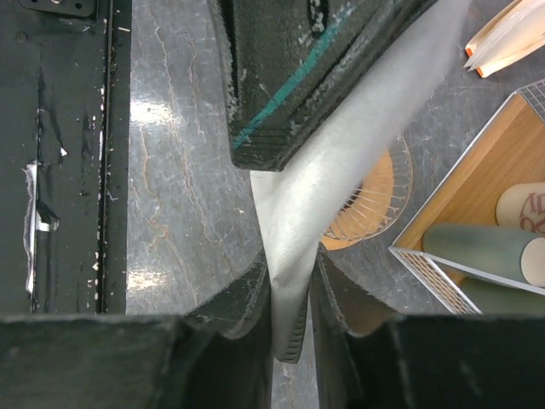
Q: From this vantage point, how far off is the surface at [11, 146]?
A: Its depth is about 38.9 centimeters.
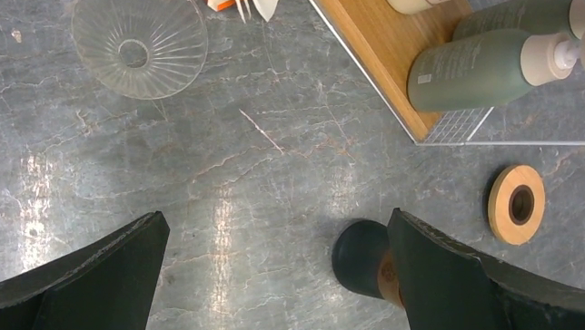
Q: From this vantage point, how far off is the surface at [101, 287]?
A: Its depth is about 9.3 centimeters.
